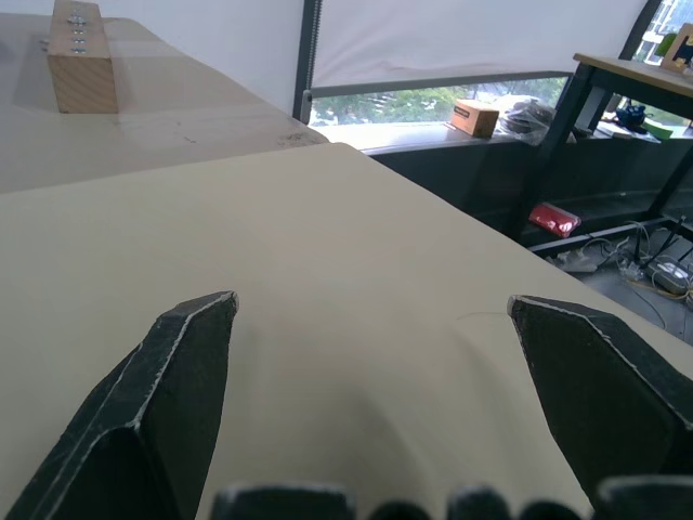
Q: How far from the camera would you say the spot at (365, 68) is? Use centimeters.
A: about 111.0 cm
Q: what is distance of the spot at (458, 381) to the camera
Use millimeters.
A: about 129 mm
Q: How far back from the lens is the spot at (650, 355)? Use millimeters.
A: about 67 mm
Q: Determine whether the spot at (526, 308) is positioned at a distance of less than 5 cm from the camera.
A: no
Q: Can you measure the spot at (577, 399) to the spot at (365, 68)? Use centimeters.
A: about 115.7 cm
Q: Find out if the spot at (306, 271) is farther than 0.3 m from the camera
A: no
